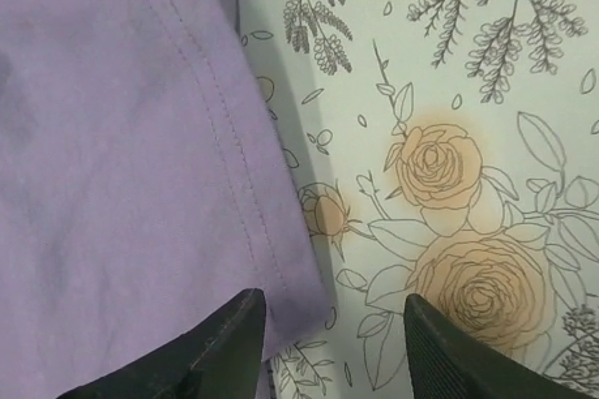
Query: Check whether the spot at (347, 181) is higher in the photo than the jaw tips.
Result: Yes
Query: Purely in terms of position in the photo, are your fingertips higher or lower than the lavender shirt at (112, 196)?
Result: Lower
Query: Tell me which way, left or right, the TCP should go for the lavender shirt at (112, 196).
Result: Left
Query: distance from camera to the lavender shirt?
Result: Roughly 16.8 cm
